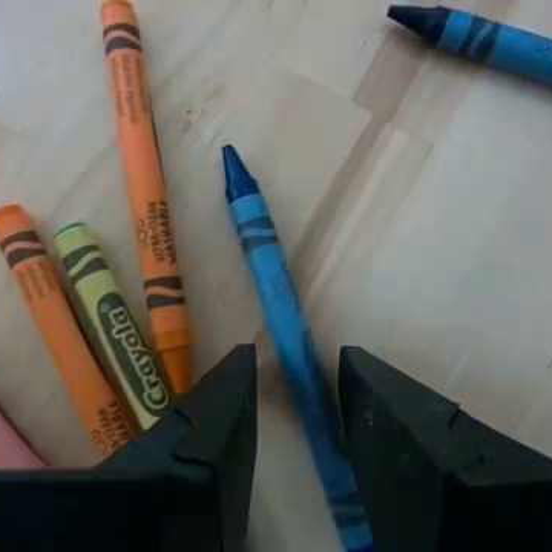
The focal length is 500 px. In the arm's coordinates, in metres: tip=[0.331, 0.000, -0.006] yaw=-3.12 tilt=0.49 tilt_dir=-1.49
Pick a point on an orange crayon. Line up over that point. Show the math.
Orange crayon: at (121, 36)
Spot straight below the gripper: (300, 367)
Offset right in the picture ~ -0.040 m
Offset up in the picture ~ 0.075 m
Picture right, in the arm's axes = (cos(yaw), sin(yaw)) = (cos(-3.12), sin(-3.12)) = (-1.000, -0.022)
Picture up, in the arm's axes = (-sin(yaw), cos(yaw)) = (0.022, -1.000)
Move = offset right * picture right + offset up * picture up = -0.040 * (-1.000, -0.022) + 0.075 * (0.022, -1.000) = (0.042, -0.074) m
Target = tip + move = (0.331, 0.000) + (0.042, -0.074) = (0.373, -0.074) m
Distance to move = sqrt(0.042**2 + (-0.074)**2) = 0.085 m
Lined up before the move (within 0.02 m)? 0.085 >= 0.02, so no
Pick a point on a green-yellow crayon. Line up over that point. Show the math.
Green-yellow crayon: at (143, 385)
Spot straight below the gripper: (300, 367)
Offset right in the picture ~ -0.034 m
Offset up in the picture ~ -0.003 m
Picture right, in the arm's axes = (cos(yaw), sin(yaw)) = (cos(-3.12), sin(-3.12)) = (-1.000, -0.022)
Picture up, in the arm's axes = (-sin(yaw), cos(yaw)) = (0.022, -1.000)
Move = offset right * picture right + offset up * picture up = -0.034 * (-1.000, -0.022) + (-0.003) * (0.022, -1.000) = (0.034, 0.004) m
Target = tip + move = (0.331, 0.000) + (0.034, 0.004) = (0.365, 0.004) m
Distance to move = sqrt(0.034**2 + 0.004**2) = 0.034 m
Lined up before the move (within 0.02 m)? 0.034 >= 0.02, so no
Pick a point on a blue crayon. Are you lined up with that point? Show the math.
Blue crayon: at (528, 54)
Spot straight below the gripper: (300, 367)
Offset right in the picture ~ 0.050 m
Offset up in the picture ~ 0.068 m
Picture right, in the arm's axes = (cos(yaw), sin(yaw)) = (cos(-3.12), sin(-3.12)) = (-1.000, -0.022)
Picture up, in the arm's axes = (-sin(yaw), cos(yaw)) = (0.022, -1.000)
Move = offset right * picture right + offset up * picture up = 0.050 * (-1.000, -0.022) + 0.068 * (0.022, -1.000) = (-0.049, -0.069) m
Target = tip + move = (0.331, 0.000) + (-0.049, -0.069) = (0.282, -0.069) m
Distance to move = sqrt((-0.049)**2 + (-0.069)**2) = 0.085 m
Lined up (within 0.02 m)? 0.085 >= 0.02, so no
